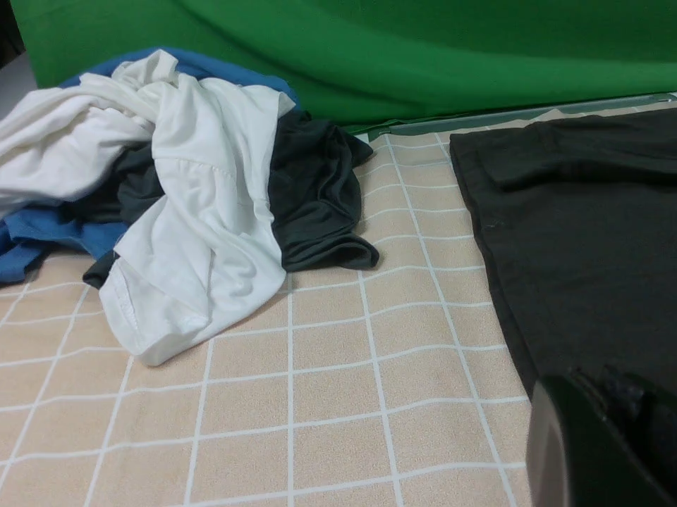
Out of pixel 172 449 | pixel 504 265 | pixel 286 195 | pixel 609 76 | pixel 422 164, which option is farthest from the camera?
pixel 609 76

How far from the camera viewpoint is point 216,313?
38.8 centimetres

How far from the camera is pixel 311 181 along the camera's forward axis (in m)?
0.500

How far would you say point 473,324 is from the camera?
1.181 feet

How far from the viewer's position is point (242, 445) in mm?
303

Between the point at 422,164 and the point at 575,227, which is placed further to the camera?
the point at 422,164

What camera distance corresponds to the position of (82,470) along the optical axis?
0.303 meters

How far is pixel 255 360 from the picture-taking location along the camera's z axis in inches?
13.92

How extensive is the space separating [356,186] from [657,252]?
221 mm

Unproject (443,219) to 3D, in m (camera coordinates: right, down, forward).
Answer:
(0.076, -0.025, 0.459)

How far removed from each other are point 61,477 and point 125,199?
0.736 feet

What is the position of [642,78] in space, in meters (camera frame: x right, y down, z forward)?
(0.290, -0.167, 0.612)

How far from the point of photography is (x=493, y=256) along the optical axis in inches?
15.95

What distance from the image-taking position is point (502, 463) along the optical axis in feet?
0.914

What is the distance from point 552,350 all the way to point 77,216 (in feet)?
1.202

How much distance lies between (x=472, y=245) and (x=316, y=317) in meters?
0.122

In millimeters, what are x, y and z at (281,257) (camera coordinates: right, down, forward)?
(-38, 3, 425)

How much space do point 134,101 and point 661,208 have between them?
0.390 m

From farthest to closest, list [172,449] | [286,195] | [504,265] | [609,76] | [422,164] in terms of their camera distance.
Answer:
1. [609,76]
2. [422,164]
3. [286,195]
4. [504,265]
5. [172,449]

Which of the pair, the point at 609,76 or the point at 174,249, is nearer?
the point at 174,249

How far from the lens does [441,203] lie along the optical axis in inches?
18.79

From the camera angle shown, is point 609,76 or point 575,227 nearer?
point 575,227

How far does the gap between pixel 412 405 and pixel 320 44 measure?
39.6 cm
